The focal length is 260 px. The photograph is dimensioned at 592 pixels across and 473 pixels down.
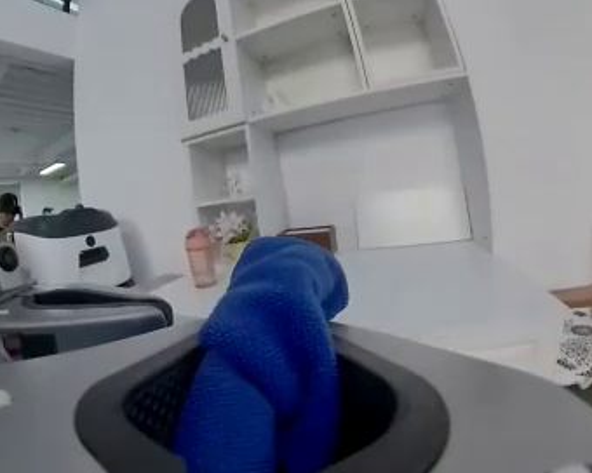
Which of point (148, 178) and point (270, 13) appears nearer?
point (270, 13)

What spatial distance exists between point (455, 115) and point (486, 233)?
40.6 centimetres

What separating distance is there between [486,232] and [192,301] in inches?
34.46

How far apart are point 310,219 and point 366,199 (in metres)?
0.239

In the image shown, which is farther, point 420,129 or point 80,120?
point 80,120

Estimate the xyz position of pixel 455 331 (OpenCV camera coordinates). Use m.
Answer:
(0.269, 0.167, 0.418)

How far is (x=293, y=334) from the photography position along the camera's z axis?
3.32 inches

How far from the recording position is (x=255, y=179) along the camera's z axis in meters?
0.853

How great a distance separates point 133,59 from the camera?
3.871 ft

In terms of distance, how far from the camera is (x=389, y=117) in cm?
90.4

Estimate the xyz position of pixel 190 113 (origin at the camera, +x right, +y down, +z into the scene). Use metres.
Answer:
(-0.393, -0.453, 0.859)

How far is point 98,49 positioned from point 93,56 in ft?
0.257

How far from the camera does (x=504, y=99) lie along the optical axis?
0.656 meters

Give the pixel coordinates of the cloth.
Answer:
[262, 406]

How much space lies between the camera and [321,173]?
3.371 ft

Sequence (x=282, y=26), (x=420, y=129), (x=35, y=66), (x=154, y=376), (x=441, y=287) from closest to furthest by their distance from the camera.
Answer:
(x=154, y=376), (x=441, y=287), (x=282, y=26), (x=420, y=129), (x=35, y=66)

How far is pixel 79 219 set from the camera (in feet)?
3.303

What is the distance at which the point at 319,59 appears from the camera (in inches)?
35.94
